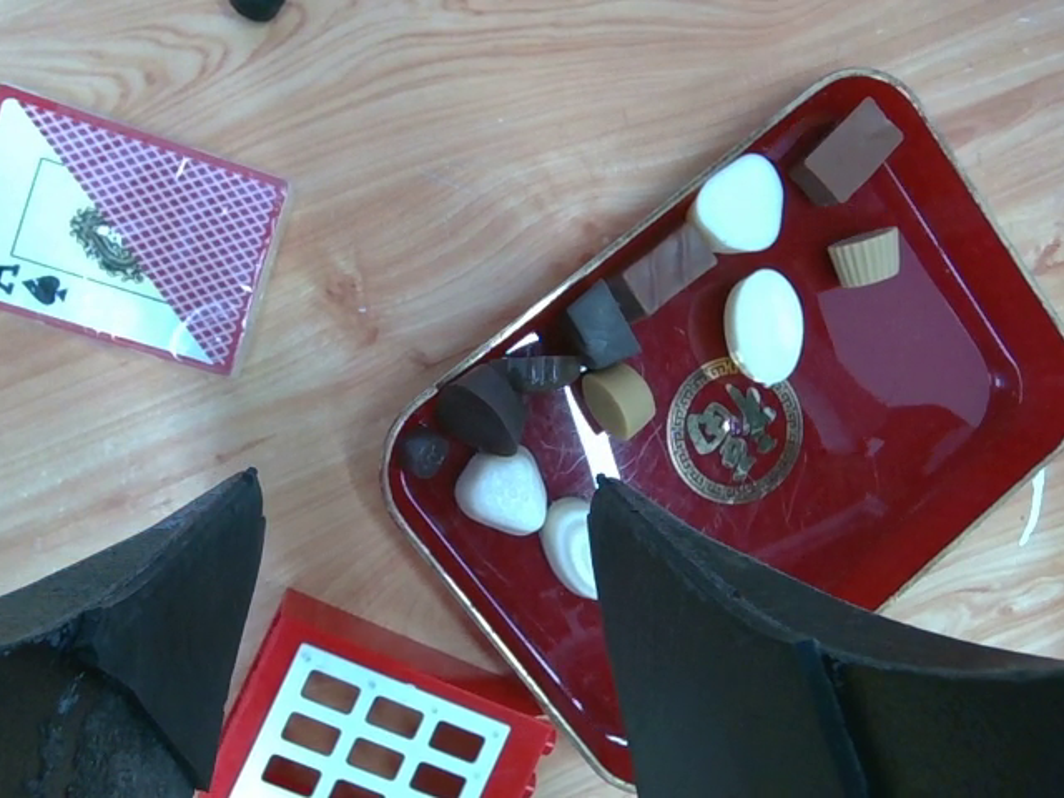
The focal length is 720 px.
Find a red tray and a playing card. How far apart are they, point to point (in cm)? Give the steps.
Red tray: pixel (925, 406), depth ≈ 28.2 cm
Playing card: pixel (112, 228), depth ≈ 21.7 cm
Difference across the image ≈ 29.7 cm
Depth difference = 28.2 - 21.7 = 6.5 cm
Distance = sqrt(difference across the image^2 + depth difference^2) = sqrt(29.7^2 + 6.5^2) = 30.4 cm
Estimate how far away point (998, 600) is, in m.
0.29
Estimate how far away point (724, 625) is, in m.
0.08
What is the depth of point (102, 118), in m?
0.22
